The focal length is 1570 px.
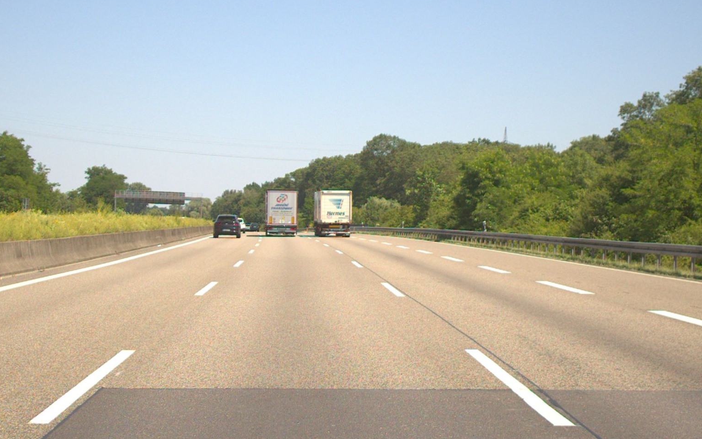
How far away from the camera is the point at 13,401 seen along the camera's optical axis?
492 inches

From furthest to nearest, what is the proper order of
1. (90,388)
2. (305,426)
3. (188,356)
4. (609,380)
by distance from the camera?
(188,356)
(609,380)
(90,388)
(305,426)

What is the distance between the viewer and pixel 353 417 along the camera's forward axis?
1169 cm

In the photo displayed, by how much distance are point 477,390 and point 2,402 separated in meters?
4.16

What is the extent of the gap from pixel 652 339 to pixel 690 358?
2528mm

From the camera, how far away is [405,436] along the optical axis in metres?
10.7

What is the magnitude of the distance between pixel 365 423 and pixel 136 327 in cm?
940

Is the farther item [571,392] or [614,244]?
[614,244]

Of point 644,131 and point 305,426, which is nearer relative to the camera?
point 305,426

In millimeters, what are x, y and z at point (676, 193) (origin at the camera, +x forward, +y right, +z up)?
(55704, 11455, 911)

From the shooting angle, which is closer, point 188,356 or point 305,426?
point 305,426

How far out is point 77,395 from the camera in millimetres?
12858

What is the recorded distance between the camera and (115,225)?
6068 cm

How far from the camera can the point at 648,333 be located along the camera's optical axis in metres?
20.4

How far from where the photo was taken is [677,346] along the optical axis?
61.0ft

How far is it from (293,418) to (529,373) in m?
4.02

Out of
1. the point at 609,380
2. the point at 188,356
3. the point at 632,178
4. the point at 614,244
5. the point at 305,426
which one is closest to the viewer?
the point at 305,426

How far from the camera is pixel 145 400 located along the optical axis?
1253 centimetres

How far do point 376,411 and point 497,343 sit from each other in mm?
6538

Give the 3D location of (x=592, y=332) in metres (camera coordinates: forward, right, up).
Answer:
(20.46, 3.14, -1.45)

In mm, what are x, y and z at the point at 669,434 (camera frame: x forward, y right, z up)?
(11038, 2225, -1491)

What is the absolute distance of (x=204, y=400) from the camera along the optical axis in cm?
1253

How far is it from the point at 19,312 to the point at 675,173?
117 ft
